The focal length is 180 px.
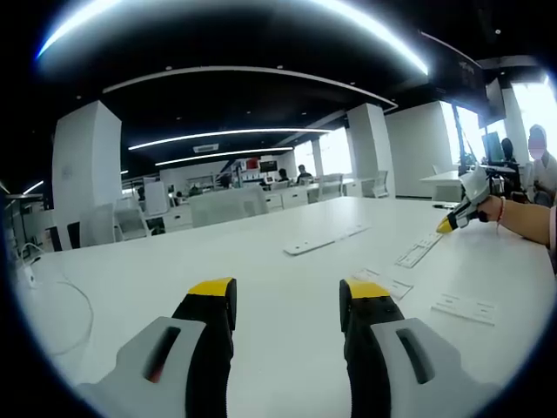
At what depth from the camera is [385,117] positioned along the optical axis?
439.7cm

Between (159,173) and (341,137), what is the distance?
585.4 centimetres

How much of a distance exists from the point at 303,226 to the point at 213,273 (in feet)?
1.386

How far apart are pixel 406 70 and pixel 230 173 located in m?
5.133

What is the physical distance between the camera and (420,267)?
0.262 m

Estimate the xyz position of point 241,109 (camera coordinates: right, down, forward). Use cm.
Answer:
(-100.5, -219.3, 370.6)

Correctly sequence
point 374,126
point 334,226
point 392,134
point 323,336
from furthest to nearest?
point 392,134 > point 374,126 > point 334,226 > point 323,336

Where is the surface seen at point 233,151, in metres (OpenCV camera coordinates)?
(-1.584, -1.657, 5.297)

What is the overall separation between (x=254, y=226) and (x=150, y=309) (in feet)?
2.053

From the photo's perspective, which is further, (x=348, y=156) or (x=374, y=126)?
(x=348, y=156)

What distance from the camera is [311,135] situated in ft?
17.916

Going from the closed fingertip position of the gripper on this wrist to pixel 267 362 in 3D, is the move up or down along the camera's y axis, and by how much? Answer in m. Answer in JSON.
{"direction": "down", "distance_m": 0.113}

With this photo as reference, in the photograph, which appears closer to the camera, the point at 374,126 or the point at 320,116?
the point at 374,126

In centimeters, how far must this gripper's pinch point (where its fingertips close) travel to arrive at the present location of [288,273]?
23.9

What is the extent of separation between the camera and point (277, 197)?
2.645m

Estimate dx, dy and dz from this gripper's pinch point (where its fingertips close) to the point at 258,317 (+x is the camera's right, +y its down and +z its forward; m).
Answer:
(-0.036, 0.105, 0.095)

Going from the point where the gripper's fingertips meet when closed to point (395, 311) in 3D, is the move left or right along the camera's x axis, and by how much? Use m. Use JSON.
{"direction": "right", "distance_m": 0.053}

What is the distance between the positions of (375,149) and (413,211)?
3614mm

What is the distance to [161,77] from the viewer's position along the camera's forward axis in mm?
1862

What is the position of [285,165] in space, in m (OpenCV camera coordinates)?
(-0.013, -1.167, 5.367)

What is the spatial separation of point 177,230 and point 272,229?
187.9 centimetres

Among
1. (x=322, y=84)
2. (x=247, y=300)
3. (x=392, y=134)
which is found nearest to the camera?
(x=247, y=300)

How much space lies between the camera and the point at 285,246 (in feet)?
1.663

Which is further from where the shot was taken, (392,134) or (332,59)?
(392,134)

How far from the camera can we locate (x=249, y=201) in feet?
3.606

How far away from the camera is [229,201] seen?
1069 mm

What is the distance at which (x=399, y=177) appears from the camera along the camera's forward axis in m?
4.418
